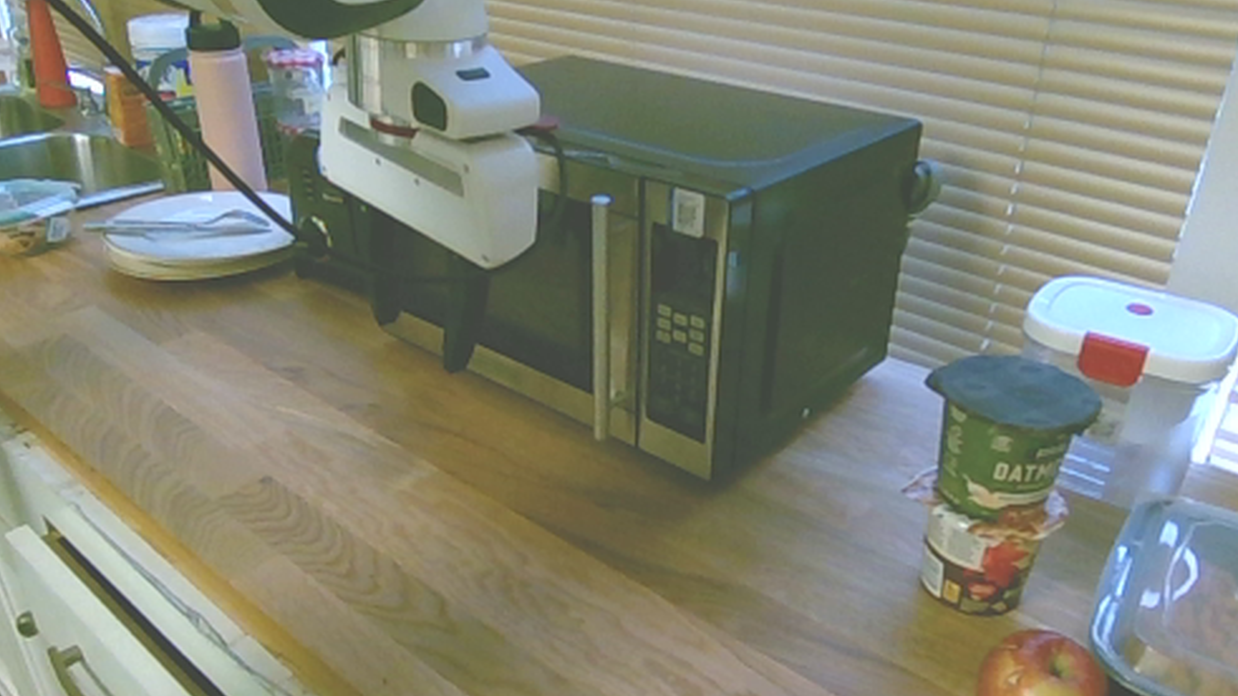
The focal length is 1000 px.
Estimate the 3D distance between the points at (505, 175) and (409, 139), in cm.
7.6
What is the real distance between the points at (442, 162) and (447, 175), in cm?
0.8
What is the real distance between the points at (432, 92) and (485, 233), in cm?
8.4
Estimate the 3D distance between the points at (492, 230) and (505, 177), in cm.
3.1
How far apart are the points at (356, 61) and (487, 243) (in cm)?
13.2
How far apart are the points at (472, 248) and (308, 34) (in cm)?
15.2
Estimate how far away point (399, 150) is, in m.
0.640
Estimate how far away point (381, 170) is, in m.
0.659
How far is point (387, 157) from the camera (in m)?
0.650
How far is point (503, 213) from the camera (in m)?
0.588
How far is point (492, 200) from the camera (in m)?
0.580
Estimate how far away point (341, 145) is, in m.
0.687
